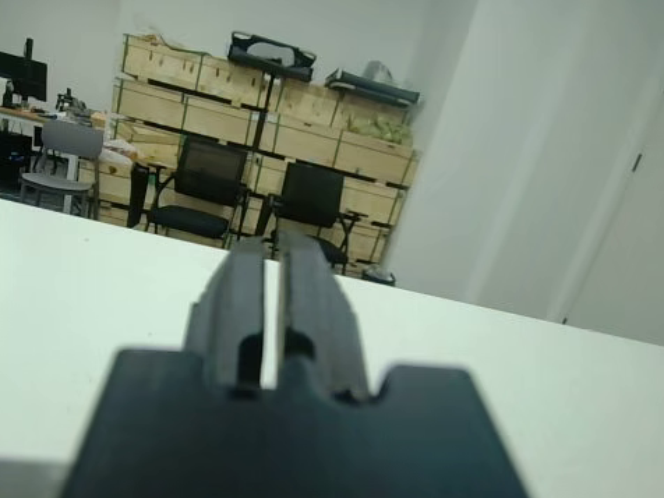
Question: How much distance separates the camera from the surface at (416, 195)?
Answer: The surface at (416, 195) sits about 2.58m away.

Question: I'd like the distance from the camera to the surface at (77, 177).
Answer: It's roughly 2.35m from the lens.

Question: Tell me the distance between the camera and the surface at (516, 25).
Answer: 2.44m, roughly.

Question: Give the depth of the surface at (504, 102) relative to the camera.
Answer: Approximately 2.51m.

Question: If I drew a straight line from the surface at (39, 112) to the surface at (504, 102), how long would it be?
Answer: The distance is about 3.09m.

